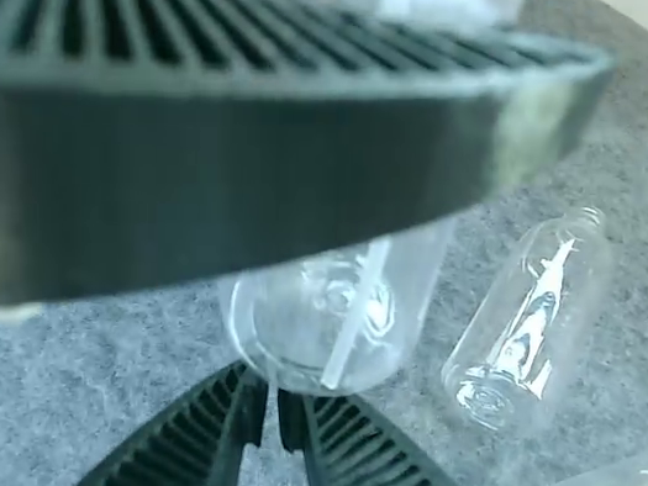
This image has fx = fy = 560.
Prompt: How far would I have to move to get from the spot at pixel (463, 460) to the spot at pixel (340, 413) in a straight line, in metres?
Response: 0.127 m

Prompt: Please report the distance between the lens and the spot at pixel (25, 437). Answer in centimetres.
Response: 18.7 cm

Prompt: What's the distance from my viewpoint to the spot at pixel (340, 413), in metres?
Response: 0.105 m

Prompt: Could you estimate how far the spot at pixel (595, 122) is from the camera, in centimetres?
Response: 33.6 cm

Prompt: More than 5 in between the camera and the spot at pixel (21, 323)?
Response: Yes

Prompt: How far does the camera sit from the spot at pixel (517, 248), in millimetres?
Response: 273 mm

